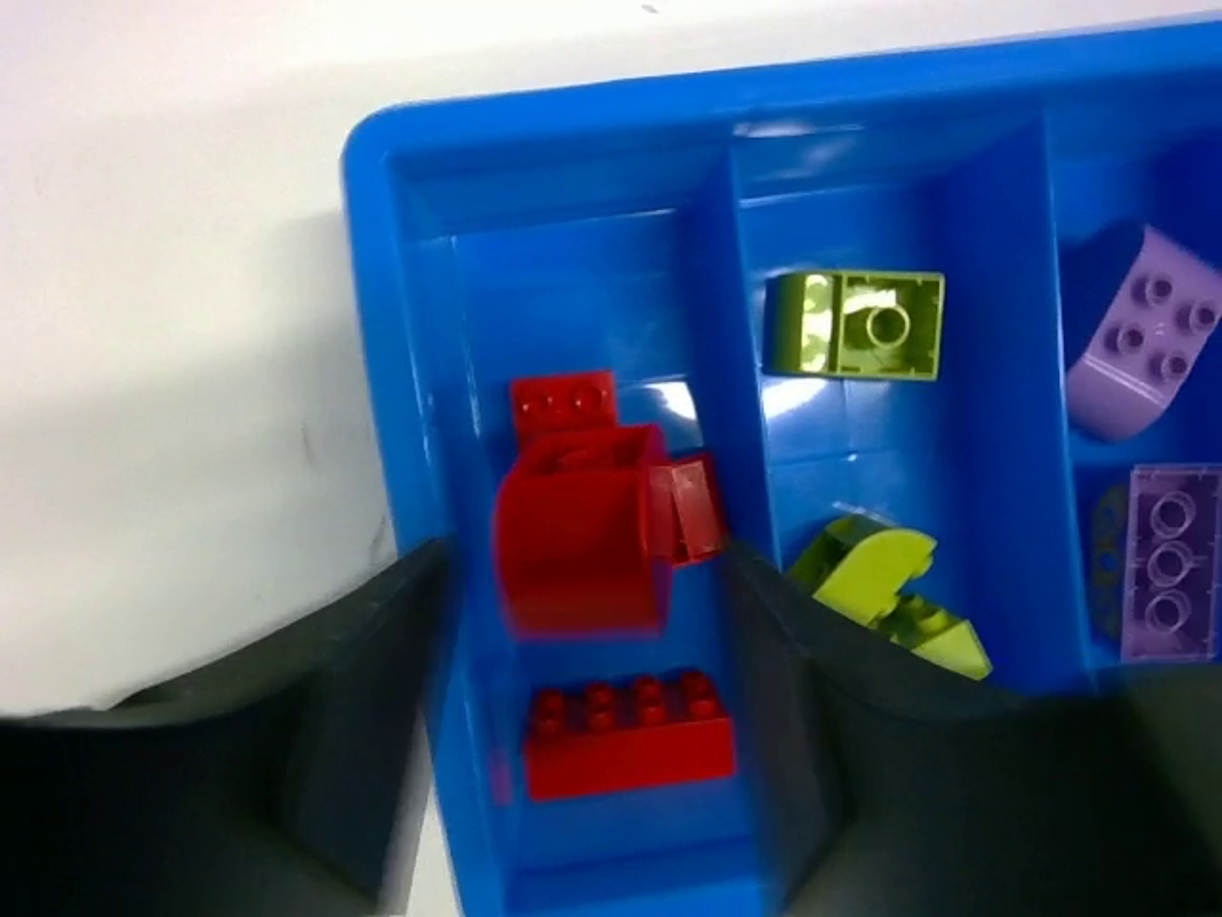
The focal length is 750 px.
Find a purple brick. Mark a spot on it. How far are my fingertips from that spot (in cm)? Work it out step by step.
Where the fingertips would meet: pixel (584, 552), depth ≈ 14.9 cm
Purple brick: pixel (1121, 383), depth ≈ 21.5 cm
Forward = object depth - fingertip depth = 21.5 - 14.9 = 6.6 cm
Right of the fingertips ≈ 15.3 cm
Down from the fingertips ≈ -4.1 cm
Straight-line distance = √(forward² + right² + down²) = √(6.6² + 15.3² + (-4.1)²) = 17.2 cm
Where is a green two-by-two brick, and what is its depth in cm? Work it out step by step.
Location: (837, 323)
Opposite edges: (768, 319), (940, 327)
Size in pixels = √((940 - 768)² + (327 - 319)²) = 172 px
Physical size ≈ 5.2 cm
Depth = focal length · physical size / size in pixels = 750 · 5.2 / 172 = 22.7 cm
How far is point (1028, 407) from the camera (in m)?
0.212
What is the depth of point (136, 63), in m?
0.235
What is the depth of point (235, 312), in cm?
24.3
